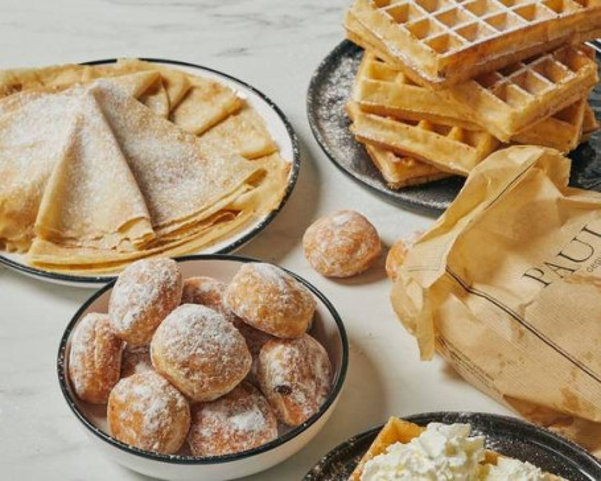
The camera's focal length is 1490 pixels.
i need the depth for the folded crepe seen at column 159, row 184
Report lengths in m.
0.972 metres
The doughnut seen at column 200, row 352 is it farther from camera than the point at column 542, row 3?
no
Guess how far the belgian waffle seen at column 484, row 94 is from the lens. Report lengths in m.
0.944 metres
Which is nearer in depth, the waffle seen at column 427, row 142 or the point at column 514, row 319?
the point at column 514, row 319
How far off is the point at column 453, row 375 from whoever took this picture? Report lengths in m.
0.871 metres
how far the belgian waffle seen at column 484, row 94 from the folded crepe seen at column 159, row 184
Report lengths in m.
0.217 metres
